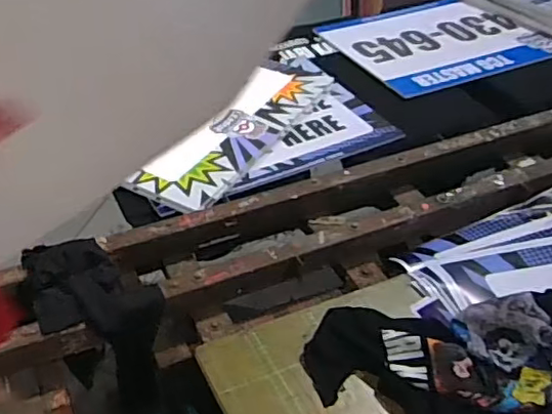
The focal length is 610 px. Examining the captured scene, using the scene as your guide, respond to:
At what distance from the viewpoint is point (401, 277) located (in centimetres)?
105.1

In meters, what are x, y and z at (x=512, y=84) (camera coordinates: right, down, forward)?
(0.530, -0.272, 1.492)

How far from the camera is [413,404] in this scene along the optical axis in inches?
33.32

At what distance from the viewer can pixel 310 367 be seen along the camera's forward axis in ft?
2.933

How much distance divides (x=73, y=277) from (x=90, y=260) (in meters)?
0.039

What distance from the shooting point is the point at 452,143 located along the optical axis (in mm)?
1241

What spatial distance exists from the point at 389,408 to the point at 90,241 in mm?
538

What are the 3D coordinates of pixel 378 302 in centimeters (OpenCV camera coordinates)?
(16.4, 15.9, 101.5)

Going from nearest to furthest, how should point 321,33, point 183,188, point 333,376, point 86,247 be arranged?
1. point 333,376
2. point 86,247
3. point 183,188
4. point 321,33

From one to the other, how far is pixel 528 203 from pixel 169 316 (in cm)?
70.7

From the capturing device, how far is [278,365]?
2.928 feet

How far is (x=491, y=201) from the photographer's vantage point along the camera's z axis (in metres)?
1.184

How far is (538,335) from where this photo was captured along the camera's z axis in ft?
2.869

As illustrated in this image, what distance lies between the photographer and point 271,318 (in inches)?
38.49

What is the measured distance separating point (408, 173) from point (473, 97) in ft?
1.295

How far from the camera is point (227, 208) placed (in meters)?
1.095

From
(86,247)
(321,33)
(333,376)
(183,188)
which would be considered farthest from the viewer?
(321,33)

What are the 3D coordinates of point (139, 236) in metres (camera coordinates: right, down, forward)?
(-0.234, 0.051, 1.027)

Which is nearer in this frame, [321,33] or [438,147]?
[438,147]

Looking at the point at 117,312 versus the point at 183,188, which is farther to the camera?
the point at 183,188

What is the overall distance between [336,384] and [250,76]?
0.830 m

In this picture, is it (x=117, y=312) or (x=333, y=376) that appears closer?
(x=333, y=376)

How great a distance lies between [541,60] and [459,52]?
0.197m
